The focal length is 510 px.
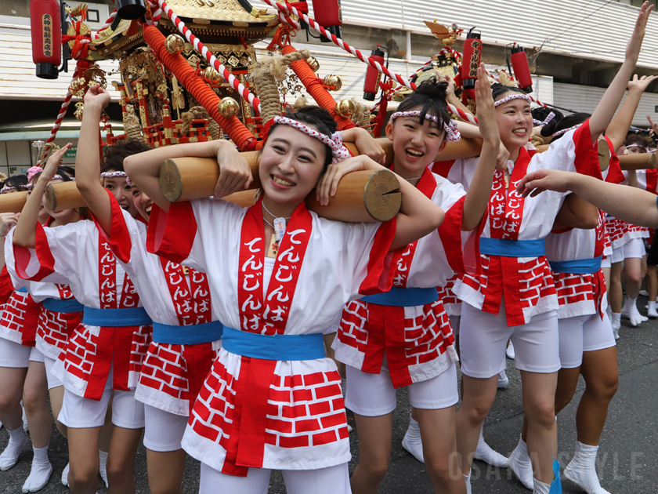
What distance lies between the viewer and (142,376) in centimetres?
212

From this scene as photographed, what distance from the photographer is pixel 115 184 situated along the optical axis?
94.8 inches

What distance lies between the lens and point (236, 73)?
11.5 feet

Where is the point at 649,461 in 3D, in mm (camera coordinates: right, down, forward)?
(1856, 1240, 2967)

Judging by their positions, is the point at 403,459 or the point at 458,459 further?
the point at 403,459

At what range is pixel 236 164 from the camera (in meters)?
1.54

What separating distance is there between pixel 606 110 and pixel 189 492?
2.85 metres

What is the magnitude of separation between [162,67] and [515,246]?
2.46 metres

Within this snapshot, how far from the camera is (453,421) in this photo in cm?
220

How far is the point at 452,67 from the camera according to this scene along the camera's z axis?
17.0 ft

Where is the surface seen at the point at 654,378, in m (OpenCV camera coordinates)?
(2.67, 1.08, 4.20)

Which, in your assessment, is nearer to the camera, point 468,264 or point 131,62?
point 468,264

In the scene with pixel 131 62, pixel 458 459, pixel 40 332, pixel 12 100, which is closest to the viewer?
pixel 458 459

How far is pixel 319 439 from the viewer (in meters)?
1.56

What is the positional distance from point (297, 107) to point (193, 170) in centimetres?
144

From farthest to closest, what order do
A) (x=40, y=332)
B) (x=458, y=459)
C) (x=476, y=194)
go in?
(x=40, y=332), (x=458, y=459), (x=476, y=194)

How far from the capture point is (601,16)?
564 inches

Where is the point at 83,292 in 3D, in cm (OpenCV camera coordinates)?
(-113, 21, 236)

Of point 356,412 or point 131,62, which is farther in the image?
point 131,62

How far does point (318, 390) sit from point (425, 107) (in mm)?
1232

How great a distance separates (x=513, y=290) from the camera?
247 centimetres

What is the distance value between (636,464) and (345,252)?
2451 mm

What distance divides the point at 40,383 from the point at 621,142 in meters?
3.51
